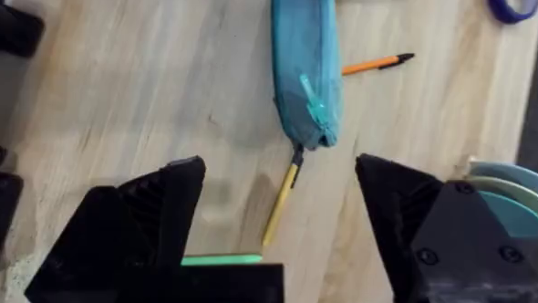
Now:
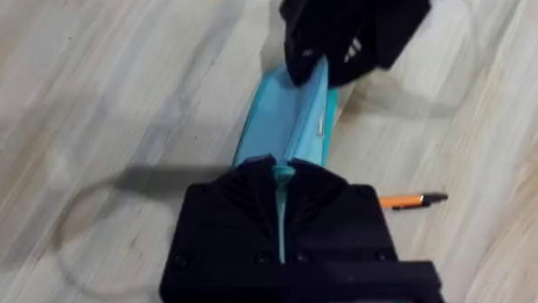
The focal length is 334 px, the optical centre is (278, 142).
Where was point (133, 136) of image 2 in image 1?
[191, 42]
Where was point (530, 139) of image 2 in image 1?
[462, 7]
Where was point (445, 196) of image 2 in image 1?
[412, 55]
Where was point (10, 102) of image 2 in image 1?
[98, 29]
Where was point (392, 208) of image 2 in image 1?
[378, 68]
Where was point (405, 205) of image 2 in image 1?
[387, 64]
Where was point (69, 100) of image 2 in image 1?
[140, 21]
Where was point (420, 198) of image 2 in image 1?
[396, 58]
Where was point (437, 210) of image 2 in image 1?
[409, 64]
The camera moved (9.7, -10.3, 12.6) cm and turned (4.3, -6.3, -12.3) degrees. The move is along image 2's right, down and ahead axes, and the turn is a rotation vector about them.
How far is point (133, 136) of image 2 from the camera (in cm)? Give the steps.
Match in image 1: (191, 42)
Lens distortion: small
Corrected for the turn = (191, 42) rotated by (-4.3, 6.3, 12.3) degrees = (250, 59)
Parallax in x = 250 - 133 = 117 px
Pixels from centre = 250 - 278 = -28 px
Depth = (focal length * move right - pixels from centre * move ahead) / parallax = (334 * 9.7 - (-28) * 12.6) / 117 = (3239.8 - (-352.8)) / 117 = 3592.6 / 117 = 30.7 cm
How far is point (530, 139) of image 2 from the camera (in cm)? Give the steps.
Match in image 1: (462, 7)
Lens distortion: small
Corrected for the turn = (462, 7) rotated by (-4.3, 6.3, 12.3) degrees = (532, 74)
Parallax in y = 74 - 139 = -65 px
Pixels from centre = 74 - 142 = -68 px
Depth = (focal length * move down - pixels from centre * move ahead) / parallax = (334 * (-10.3) - (-68) * 12.6) / (-65) = (-3440.2 - (-856.8)) / (-65) = -2583.4 / (-65) = 39.7 cm
